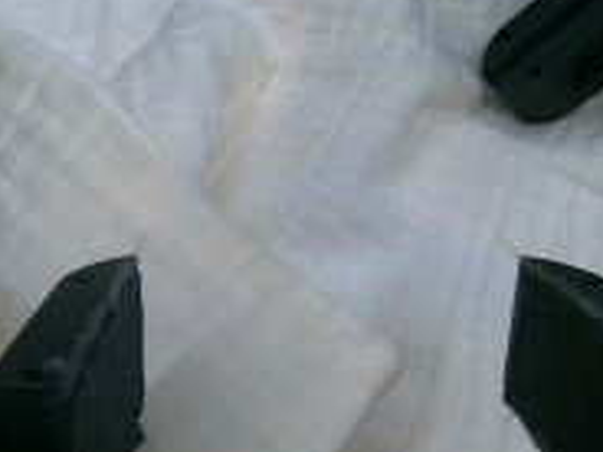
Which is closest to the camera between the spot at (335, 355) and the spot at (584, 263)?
spot at (335, 355)
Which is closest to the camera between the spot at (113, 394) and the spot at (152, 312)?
spot at (113, 394)
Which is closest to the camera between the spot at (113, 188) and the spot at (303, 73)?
spot at (113, 188)
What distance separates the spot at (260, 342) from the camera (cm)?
11.4
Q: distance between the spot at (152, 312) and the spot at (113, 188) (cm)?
3.0
